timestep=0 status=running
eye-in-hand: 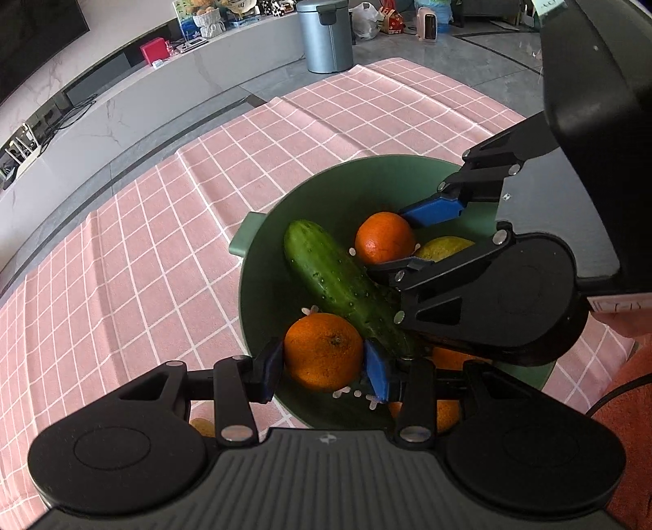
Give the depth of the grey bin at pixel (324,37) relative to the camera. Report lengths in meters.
1.093
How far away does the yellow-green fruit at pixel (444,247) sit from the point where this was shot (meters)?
0.186
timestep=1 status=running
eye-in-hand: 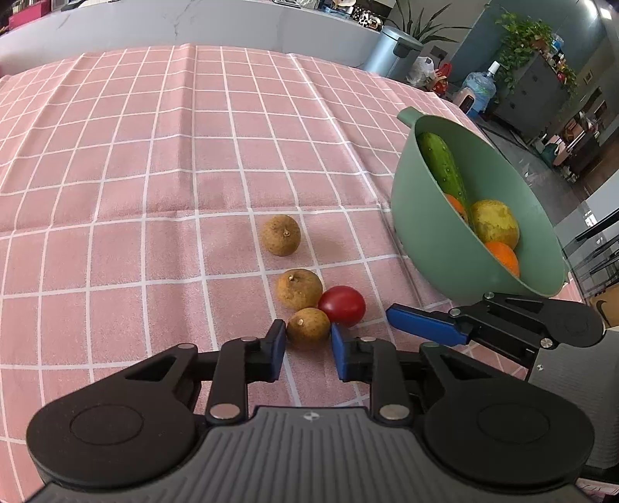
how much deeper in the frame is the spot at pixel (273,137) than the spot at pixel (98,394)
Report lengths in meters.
0.201
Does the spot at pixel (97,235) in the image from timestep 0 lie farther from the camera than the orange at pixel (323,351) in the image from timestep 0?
yep
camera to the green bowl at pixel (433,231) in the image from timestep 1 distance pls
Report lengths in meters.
0.177
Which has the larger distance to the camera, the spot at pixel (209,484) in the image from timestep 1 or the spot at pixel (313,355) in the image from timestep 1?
spot at pixel (313,355) in the image from timestep 1
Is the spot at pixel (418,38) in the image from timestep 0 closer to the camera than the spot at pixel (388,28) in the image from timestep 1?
nope
